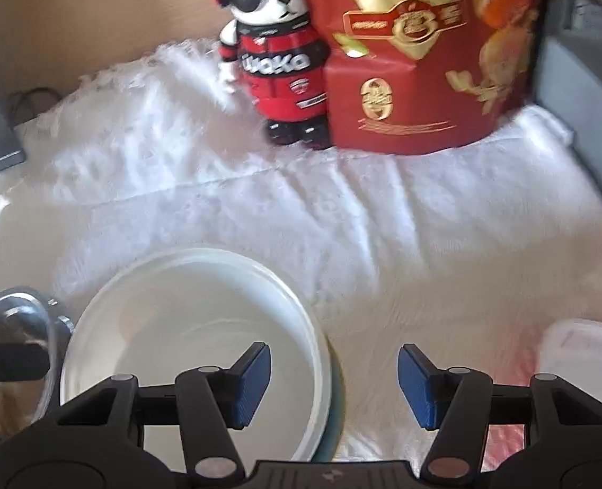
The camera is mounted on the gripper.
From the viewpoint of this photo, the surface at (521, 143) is 39.2 centimeters away.
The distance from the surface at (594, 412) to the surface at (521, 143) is 40.9 centimeters.
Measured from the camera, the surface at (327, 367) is 18.3 centimeters away.
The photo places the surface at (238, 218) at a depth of 39.5 centimeters.
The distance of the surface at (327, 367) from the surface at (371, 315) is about 13.3 centimeters.
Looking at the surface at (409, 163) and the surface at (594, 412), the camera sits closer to the surface at (594, 412).
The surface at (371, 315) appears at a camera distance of 30.9 centimeters.
